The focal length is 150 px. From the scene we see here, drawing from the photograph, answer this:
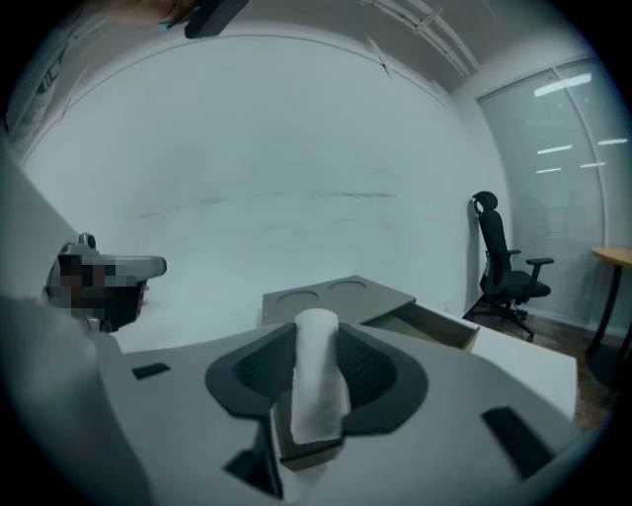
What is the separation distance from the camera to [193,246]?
1.197 ft

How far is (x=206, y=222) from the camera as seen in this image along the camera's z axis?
0.374 meters

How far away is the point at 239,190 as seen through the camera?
39.7 centimetres

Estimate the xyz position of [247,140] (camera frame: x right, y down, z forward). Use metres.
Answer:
(-0.222, -0.354, 0.388)

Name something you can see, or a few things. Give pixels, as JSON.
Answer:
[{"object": "white roll", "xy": [314, 371]}]

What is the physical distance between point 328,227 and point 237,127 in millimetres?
458

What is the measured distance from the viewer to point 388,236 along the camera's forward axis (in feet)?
1.884

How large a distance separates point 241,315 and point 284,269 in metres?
0.204

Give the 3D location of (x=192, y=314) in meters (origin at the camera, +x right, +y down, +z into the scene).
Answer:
(-0.393, 0.200, 0.368)

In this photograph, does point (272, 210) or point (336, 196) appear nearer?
point (272, 210)

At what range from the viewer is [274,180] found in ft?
1.399

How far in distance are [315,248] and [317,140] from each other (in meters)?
0.384

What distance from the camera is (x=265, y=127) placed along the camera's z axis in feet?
1.313

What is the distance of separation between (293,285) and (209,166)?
457 mm

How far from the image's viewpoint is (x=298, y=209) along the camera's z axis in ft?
1.497

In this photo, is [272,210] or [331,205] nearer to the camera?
[272,210]

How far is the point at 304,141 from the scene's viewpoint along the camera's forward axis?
17.52 inches

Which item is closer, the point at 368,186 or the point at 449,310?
the point at 368,186
